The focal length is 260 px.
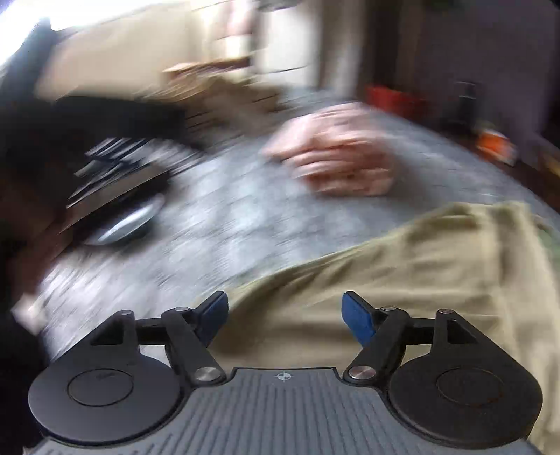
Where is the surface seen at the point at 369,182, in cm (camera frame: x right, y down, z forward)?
(9.6, -6.4, 28.2)

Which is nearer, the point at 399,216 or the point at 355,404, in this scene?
the point at 355,404

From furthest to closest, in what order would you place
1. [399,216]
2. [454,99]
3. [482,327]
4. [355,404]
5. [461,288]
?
[454,99] → [399,216] → [461,288] → [482,327] → [355,404]

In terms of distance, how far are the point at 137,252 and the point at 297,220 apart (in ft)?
0.500

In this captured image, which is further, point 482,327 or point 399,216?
point 399,216

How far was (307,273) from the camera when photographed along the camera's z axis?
0.200 metres

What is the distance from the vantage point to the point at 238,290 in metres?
0.189

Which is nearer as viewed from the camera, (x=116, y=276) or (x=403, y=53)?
(x=116, y=276)

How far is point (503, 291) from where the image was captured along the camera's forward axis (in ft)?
0.596

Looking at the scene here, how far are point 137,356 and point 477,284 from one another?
0.253 metres

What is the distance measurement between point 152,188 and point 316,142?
200mm

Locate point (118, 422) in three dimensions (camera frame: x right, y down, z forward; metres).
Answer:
(-0.035, 0.039, 0.037)

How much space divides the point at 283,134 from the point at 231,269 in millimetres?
232

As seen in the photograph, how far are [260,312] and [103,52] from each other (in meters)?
2.403

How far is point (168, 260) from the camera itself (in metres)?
0.206

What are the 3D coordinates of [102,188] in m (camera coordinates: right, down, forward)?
(-0.224, -0.062, 0.261)

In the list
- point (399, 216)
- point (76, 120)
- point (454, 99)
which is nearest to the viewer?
point (76, 120)

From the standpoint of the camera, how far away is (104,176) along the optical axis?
293 millimetres

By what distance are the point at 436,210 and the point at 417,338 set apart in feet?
0.760

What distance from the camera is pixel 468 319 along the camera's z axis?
0.164m

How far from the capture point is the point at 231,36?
1.170 m

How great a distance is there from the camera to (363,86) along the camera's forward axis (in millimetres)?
989

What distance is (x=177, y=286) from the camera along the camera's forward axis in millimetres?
188
